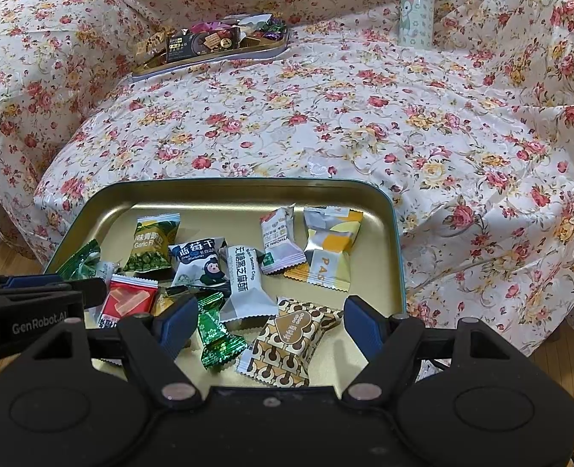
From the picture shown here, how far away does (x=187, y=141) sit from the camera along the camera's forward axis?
36.7 centimetres

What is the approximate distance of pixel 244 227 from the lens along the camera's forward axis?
0.953 feet

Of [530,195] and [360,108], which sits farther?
[360,108]

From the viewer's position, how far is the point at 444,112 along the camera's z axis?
0.34 m

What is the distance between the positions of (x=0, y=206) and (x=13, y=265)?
2.986 feet

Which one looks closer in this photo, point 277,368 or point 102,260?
point 277,368

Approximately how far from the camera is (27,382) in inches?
1.71

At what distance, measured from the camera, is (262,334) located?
0.20 metres

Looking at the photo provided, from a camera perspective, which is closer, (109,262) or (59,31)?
(109,262)

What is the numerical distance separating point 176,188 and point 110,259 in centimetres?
10.0

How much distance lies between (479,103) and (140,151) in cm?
45.9

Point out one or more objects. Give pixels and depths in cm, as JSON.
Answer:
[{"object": "flowery cloth", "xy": [309, 123], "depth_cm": 35.6}, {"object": "bottle", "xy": [416, 1], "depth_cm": 41.7}, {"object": "green candy", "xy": [217, 338], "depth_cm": 20.7}, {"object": "brown pack", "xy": [292, 344], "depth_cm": 19.1}]

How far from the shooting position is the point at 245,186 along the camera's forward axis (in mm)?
294

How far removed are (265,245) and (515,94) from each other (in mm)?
398

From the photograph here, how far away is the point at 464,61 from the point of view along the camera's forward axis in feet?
1.40

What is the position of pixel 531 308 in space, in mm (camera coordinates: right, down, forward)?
(251, 79, 248)

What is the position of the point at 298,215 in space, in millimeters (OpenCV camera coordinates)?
(11, -16, 286)

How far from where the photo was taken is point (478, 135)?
312mm
